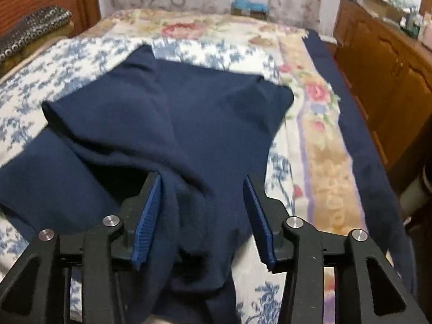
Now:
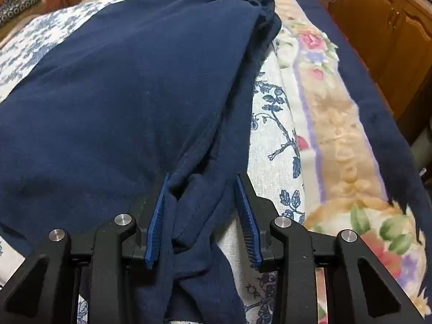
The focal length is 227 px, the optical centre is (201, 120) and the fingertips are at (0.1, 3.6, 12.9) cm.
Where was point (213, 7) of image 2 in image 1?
[235, 82]
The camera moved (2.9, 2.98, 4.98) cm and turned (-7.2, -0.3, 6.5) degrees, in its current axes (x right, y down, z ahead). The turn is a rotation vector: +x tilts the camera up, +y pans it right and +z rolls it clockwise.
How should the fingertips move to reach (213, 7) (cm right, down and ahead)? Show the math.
Match in image 1: (235, 82)
Lens distortion: too large to triangulate
Depth by eye ≈ 20.5 cm
Right of the camera ≈ 1.1 cm
Down from the camera ≈ -11.2 cm
From the fingertips = (right, down, depth) - fingertips = (1.1, -11.2, 20.5) - (0.1, 3.6, 12.9) = (1.0, -14.8, 7.6) cm
Between the fingers? no
